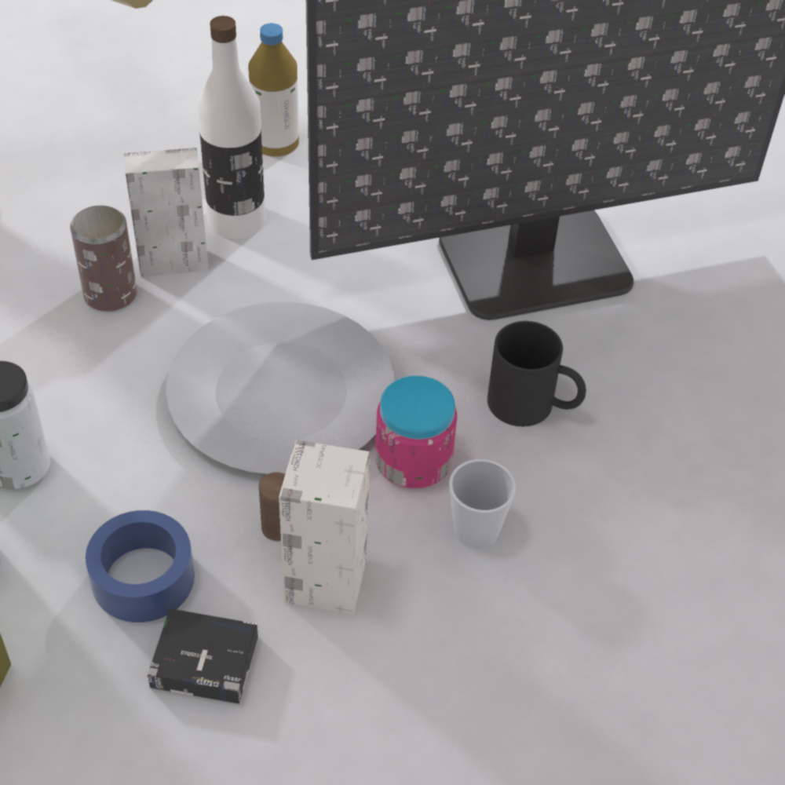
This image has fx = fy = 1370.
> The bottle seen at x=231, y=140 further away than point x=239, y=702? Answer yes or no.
Yes
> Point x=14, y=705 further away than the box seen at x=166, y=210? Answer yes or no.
No
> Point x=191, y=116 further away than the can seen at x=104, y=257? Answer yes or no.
Yes
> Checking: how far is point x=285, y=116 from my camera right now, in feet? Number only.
6.0
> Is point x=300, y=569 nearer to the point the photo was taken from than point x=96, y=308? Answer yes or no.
Yes
